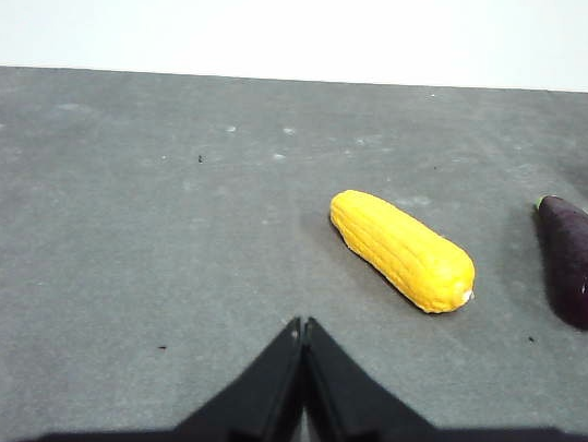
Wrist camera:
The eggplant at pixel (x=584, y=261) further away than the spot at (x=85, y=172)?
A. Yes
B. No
B.
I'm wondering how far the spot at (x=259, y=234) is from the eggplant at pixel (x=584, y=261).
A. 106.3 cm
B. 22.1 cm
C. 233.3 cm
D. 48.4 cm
B.
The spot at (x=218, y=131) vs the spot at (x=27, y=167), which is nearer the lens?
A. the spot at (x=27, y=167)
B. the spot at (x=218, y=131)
A.
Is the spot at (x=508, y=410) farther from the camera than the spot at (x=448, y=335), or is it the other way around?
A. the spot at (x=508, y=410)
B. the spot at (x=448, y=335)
B.
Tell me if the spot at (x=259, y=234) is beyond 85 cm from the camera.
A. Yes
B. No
B.
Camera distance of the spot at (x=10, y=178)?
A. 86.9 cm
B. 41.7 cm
B.
